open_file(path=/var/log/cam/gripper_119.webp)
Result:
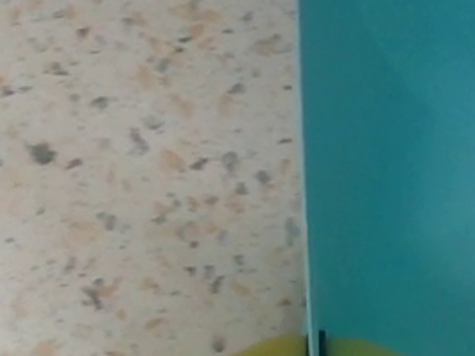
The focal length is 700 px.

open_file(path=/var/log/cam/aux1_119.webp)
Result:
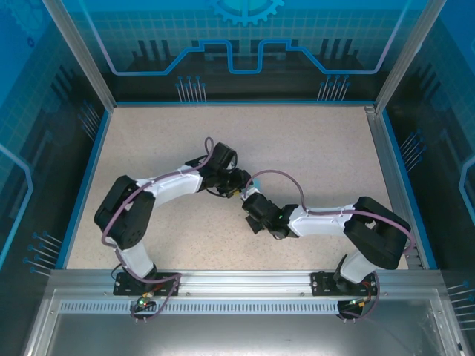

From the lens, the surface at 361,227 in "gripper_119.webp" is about 11cm away.
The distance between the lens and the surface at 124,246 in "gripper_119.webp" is 12cm.
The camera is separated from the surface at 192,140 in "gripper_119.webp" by 12cm.
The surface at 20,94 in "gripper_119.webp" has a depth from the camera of 12cm.
